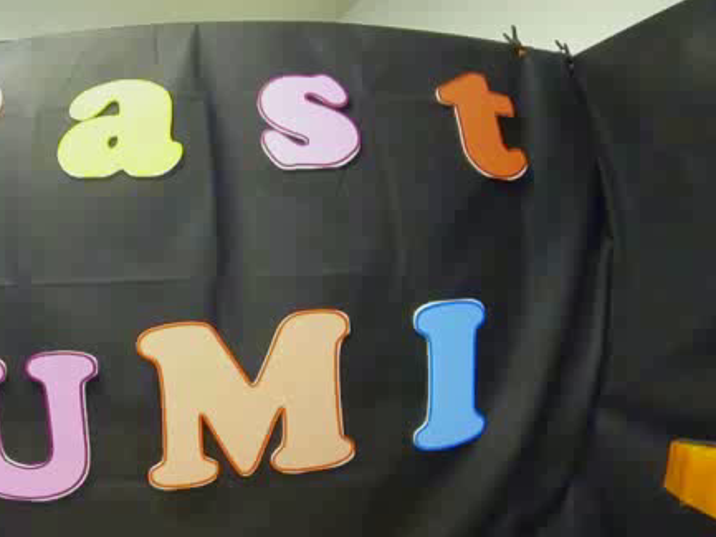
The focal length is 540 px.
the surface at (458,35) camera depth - 1.123 metres
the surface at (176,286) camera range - 0.781 metres
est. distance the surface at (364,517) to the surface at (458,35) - 1.146 metres
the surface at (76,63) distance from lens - 0.836 metres
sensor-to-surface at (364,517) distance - 0.841 metres
